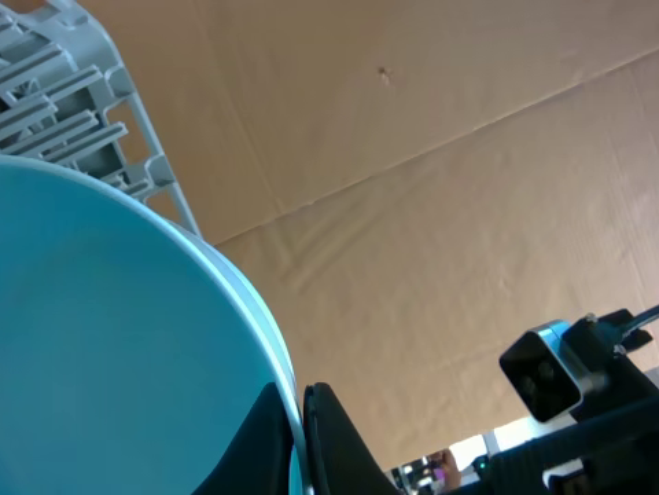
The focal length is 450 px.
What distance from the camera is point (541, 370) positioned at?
0.242 m

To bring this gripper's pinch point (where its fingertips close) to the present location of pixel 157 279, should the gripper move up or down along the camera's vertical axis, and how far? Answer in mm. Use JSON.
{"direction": "up", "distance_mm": 26}

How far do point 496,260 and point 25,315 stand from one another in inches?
23.09

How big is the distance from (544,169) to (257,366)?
0.593 meters

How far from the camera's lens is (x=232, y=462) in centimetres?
6.0

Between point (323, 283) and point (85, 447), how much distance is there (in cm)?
50.2

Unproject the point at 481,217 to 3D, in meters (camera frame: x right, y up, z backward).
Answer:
(0.202, 0.039, -0.610)

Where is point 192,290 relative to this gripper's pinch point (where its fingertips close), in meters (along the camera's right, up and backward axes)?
(-0.026, 0.023, -0.014)

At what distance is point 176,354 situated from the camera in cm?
11.6

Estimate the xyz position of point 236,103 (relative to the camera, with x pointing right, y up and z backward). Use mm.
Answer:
(-125, 193, -593)

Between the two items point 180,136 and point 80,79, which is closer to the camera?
point 80,79

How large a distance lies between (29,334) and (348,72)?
1.783 ft

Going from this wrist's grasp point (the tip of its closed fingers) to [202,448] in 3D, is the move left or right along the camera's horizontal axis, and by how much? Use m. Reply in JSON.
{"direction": "left", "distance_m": 0.027}

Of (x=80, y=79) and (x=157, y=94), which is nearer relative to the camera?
(x=80, y=79)

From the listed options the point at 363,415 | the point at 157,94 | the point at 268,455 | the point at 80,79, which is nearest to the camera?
the point at 268,455

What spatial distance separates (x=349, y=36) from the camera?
0.582m

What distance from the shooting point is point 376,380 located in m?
0.638

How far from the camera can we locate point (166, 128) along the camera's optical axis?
59.6 centimetres

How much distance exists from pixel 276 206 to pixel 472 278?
0.285 metres

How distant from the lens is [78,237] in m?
0.110

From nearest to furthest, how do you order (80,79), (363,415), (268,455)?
(268,455) → (80,79) → (363,415)

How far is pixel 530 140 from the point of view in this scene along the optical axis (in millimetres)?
598

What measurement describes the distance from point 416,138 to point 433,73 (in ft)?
0.277

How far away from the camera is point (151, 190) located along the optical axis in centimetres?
41.3

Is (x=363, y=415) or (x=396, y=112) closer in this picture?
(x=396, y=112)

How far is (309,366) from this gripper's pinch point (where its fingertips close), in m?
0.558

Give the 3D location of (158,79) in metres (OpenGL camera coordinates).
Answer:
(-0.233, 0.229, -0.589)
